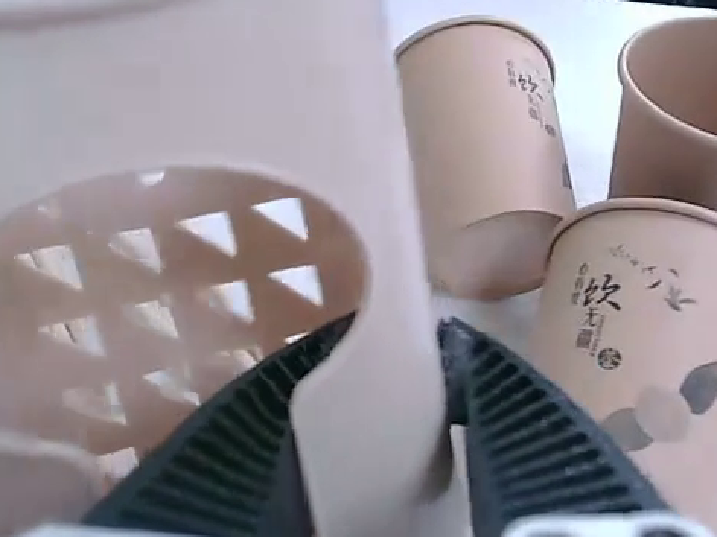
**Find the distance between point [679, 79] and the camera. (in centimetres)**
23.0 cm

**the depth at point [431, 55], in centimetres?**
24.8 cm

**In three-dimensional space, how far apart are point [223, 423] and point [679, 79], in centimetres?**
20.2 cm

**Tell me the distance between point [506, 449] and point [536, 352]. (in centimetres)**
9.7 cm

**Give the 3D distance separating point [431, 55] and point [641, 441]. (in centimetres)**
15.3 cm

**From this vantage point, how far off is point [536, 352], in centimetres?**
18.9 cm

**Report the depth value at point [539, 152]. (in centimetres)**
22.5 cm

